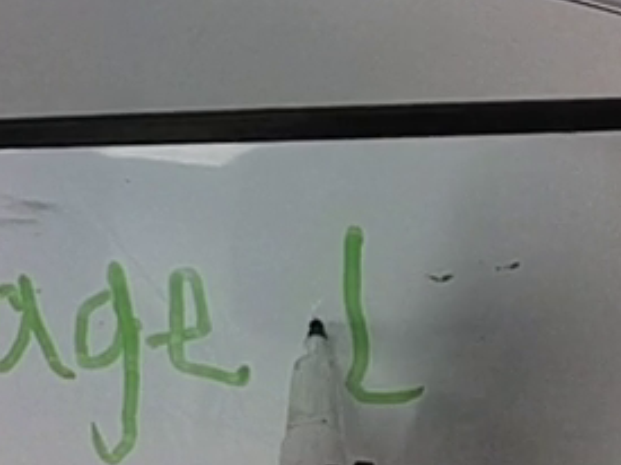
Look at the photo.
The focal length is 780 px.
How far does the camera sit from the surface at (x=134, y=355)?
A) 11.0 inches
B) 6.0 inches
B
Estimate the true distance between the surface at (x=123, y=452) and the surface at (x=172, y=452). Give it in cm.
1.1 centimeters.
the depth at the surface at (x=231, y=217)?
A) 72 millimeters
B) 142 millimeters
B
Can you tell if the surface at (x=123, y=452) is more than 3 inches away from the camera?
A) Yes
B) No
A
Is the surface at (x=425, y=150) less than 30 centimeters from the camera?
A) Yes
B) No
A
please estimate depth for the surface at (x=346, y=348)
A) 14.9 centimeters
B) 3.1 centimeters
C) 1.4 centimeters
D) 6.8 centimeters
A
